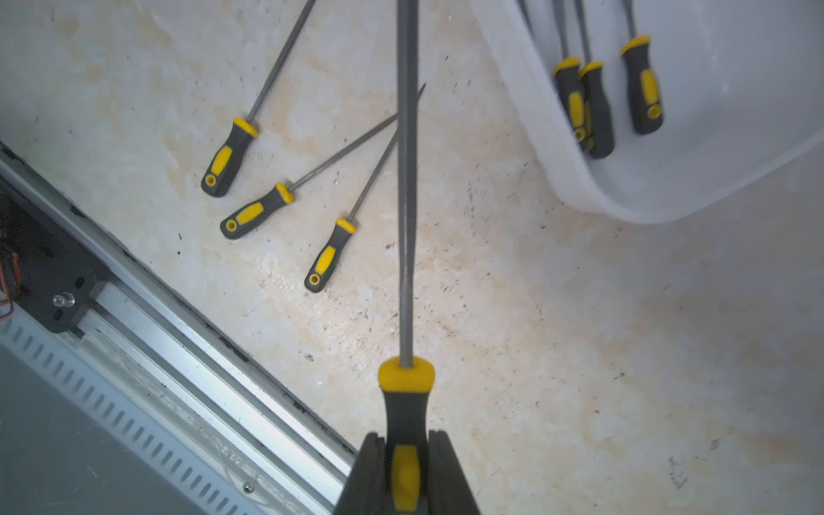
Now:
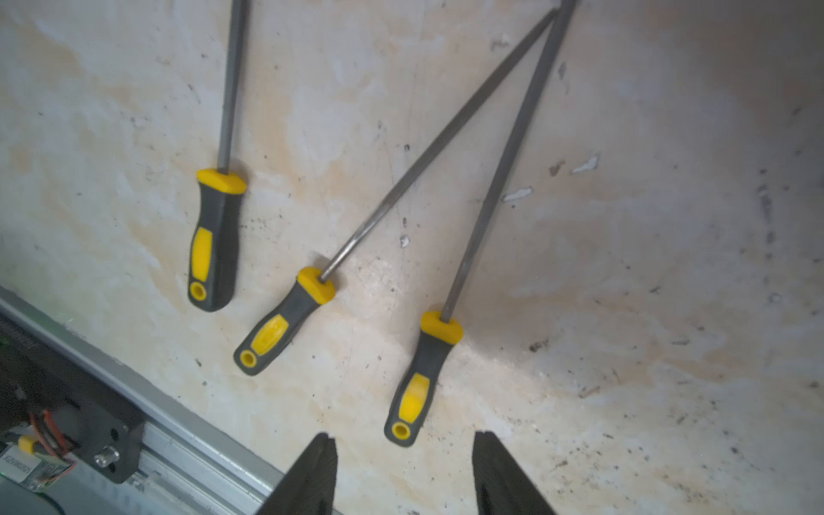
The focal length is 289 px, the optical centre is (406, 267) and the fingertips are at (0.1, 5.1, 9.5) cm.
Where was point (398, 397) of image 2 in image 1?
[316, 259]
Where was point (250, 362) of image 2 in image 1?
[232, 228]
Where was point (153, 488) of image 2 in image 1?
[89, 342]
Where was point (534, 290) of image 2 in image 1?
[392, 217]
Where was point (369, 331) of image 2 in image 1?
[306, 228]
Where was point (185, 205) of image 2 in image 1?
[212, 135]
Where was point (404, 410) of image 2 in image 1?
[318, 267]
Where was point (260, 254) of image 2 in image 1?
[252, 173]
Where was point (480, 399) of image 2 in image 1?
[359, 274]
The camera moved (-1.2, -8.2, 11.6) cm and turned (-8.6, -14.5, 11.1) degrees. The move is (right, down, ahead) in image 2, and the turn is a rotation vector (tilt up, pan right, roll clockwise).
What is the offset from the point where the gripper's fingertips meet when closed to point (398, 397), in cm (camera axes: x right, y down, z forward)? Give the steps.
Same point in image 1: (316, 259)
Lens distortion: small
Corrected for the turn = (316, 259) rotated by (8.6, 14.5, -11.1) degrees = (387, 227)
Shift in y = 227 - 397 = -170 px
Pixels from centre = 227 - 267 = -40 px
Depth = (focal length × move down - pixels from centre × move ahead) / shift = (289 × (-8.2) - (-40) × 11.6) / (-170) = (-2369.8 - (-464)) / (-170) = -1905.8 / (-170) = 11.2 cm
Right of the camera ≈ -0.3 cm
Down from the camera ≈ 4.7 cm
Offset = (right, down, depth) - fingertips = (-0.3, 4.7, 11.2) - (0.1, 5.1, 9.5) = (-0.4, -0.4, 1.7) cm
Would closing now pinch that exact spot? no
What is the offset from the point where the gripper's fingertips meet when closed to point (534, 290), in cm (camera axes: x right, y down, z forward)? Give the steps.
Same point in image 1: (392, 217)
Lens distortion: small
Corrected for the turn = (392, 217) rotated by (8.6, 14.5, -11.1) degrees = (452, 166)
Shift in y = 166 - 290 = -124 px
Pixels from centre = 166 - 267 = -101 px
Depth = (focal length × move down - pixels from centre × move ahead) / shift = (289 × (-8.2) - (-101) × 11.6) / (-124) = (-2369.8 - (-1171.6)) / (-124) = -1198.2 / (-124) = 9.7 cm
Right of the camera = (x - centre x) × depth / focal length = (534 - 406) × 9.7 / 289 = 4.3 cm
Down from the camera = (y - centre y) × depth / focal length = (290 - 267) × 9.7 / 289 = 0.8 cm
Offset = (right, down, depth) - fingertips = (4.3, 0.8, 9.7) - (0.1, 5.1, 9.5) = (4.2, -4.3, 0.2) cm
Would closing now pinch that exact spot? no
